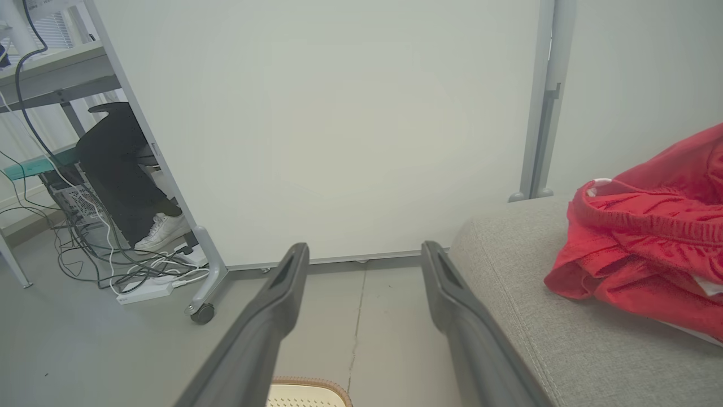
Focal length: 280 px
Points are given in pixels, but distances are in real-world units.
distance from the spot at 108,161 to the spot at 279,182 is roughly 38.2 inches
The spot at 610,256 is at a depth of 9.4 inches.
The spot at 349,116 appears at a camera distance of 27.3 inches.
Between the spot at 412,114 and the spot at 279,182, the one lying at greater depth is the spot at 279,182.
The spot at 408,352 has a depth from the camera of 26.5 inches.
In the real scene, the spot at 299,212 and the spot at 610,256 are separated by 28.8 inches, point to point.
